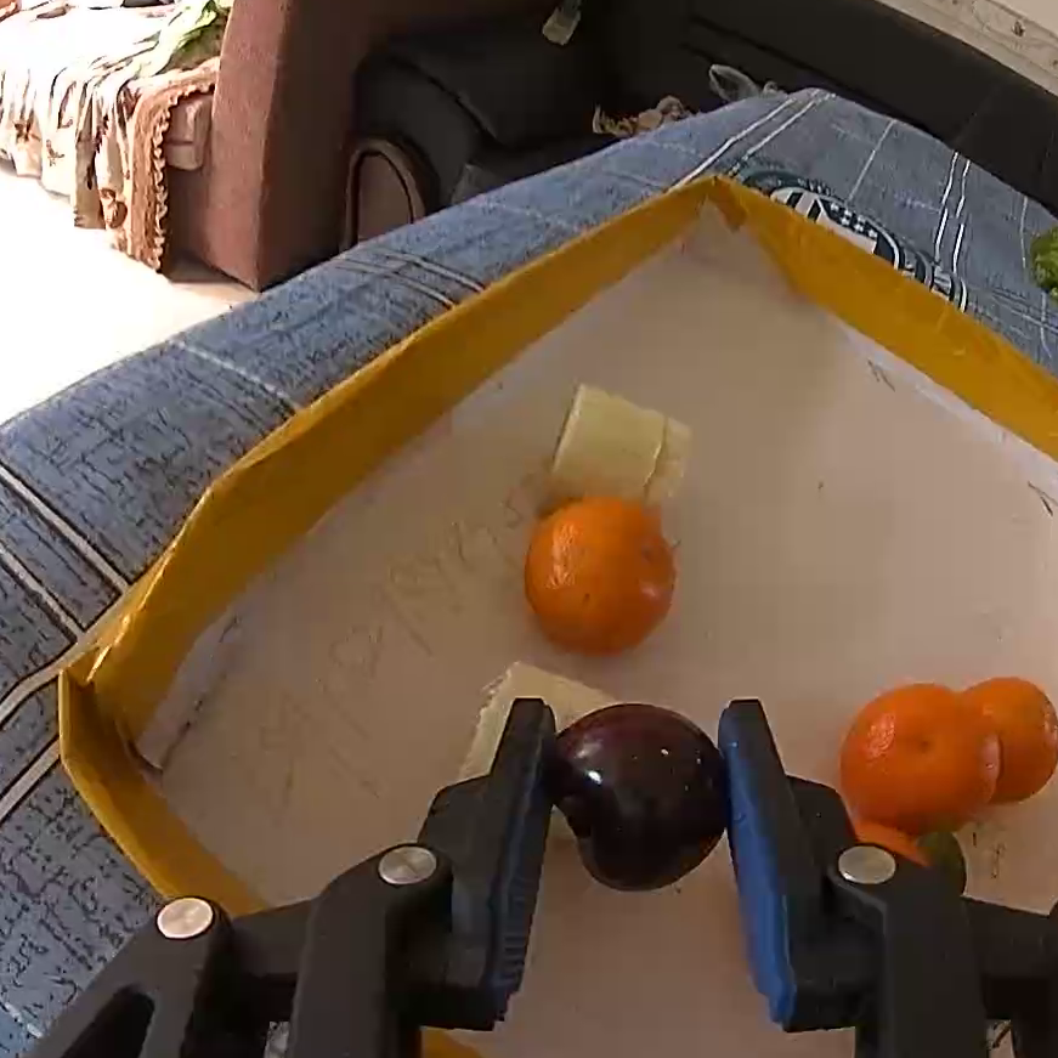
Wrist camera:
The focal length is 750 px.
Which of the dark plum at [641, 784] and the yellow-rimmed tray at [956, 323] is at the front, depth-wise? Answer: The dark plum is the nearer one.
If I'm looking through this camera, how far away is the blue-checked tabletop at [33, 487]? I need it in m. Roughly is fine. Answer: Roughly 0.14 meters.
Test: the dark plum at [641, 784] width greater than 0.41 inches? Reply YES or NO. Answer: YES
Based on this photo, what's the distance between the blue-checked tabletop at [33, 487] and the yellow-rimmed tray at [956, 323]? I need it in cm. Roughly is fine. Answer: They're about 34 centimeters apart.
